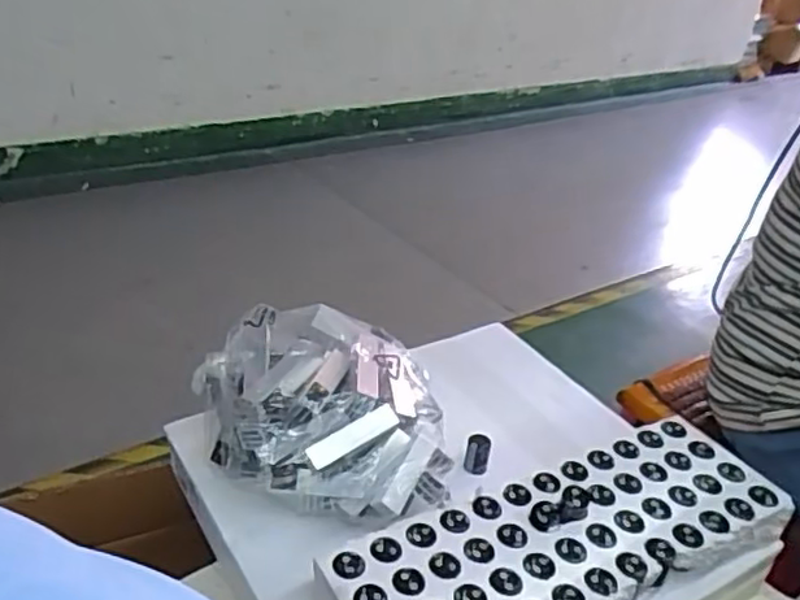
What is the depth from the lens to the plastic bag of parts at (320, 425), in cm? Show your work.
Opposite edges: (209, 413), (442, 413)
Actual size parallel to the image plane ~ 20.4 cm
Size in pixels = 442 - 209 = 233 px
Focal length ~ 760 px
Depth = focal length * actual size / size in pixels = 760 * 20.4 / 233 = 66.5 cm
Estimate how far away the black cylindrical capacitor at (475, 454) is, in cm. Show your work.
Opposite edges: (480, 433), (473, 474)
Actual size parallel to the image plane ~ 3.9 cm
Size in pixels = sqrt((480 - 473)**2 + (474 - 433)**2) = 42 px
Depth = focal length * actual size / size in pixels = 760 * 3.9 / 42 = 70.6 cm
